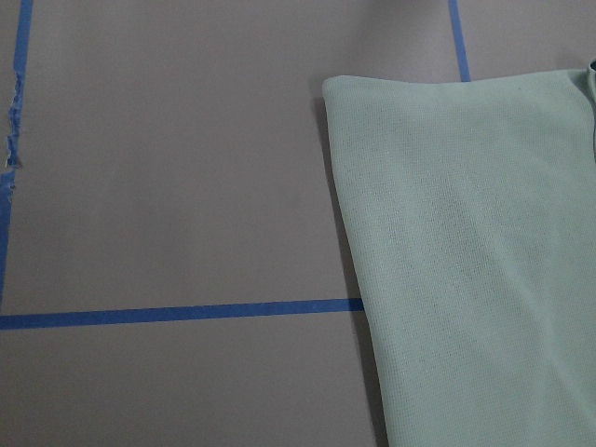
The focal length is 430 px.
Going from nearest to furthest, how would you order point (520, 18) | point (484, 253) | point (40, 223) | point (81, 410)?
1. point (81, 410)
2. point (40, 223)
3. point (484, 253)
4. point (520, 18)

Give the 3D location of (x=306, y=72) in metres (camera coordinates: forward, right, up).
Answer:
(0.395, 0.008, 0.140)

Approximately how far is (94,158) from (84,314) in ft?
0.40

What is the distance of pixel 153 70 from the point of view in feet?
1.22

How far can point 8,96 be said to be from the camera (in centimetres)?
34.8

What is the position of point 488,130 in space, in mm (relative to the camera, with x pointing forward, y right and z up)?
(409, 179, 90)

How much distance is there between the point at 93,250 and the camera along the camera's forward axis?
0.33 metres

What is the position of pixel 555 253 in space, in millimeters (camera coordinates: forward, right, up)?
(387, 230, -25)

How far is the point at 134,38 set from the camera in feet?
1.24

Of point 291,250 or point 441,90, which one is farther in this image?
point 441,90

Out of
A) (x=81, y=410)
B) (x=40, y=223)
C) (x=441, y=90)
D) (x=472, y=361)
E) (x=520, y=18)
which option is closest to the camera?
(x=81, y=410)

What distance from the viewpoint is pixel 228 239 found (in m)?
0.35

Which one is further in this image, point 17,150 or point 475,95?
point 475,95

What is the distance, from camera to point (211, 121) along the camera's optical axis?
0.37m

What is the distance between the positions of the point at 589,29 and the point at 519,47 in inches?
3.75

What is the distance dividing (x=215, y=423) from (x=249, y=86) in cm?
27.6

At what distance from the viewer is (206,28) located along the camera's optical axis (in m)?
0.39

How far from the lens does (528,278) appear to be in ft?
1.23

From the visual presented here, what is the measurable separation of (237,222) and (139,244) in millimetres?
78

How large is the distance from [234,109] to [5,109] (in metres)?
0.18

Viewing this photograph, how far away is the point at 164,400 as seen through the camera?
31.2 cm

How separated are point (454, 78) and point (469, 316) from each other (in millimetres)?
226

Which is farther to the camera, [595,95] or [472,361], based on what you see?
[595,95]
